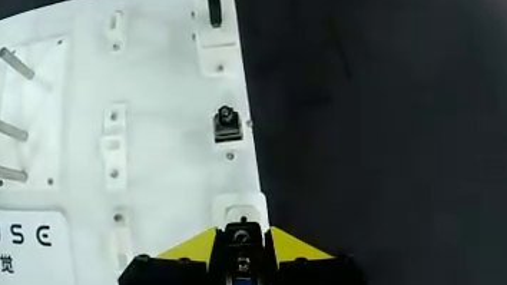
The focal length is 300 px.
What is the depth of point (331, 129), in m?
0.213
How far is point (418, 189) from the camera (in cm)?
20.6
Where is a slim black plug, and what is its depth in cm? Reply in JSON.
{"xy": [216, 5], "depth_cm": 18.2}
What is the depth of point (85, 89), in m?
0.199
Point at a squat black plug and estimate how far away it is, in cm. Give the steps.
Pixel: (228, 123)
Edge pixels: (225, 105), (229, 140)
Size in the image = sqrt((229 - 225)^2 + (140 - 105)^2) = 35 px
True size: about 2.1 cm
Distance = focal length * true size / size in the image = 300 * 2.1 / 35 = 18.0 cm
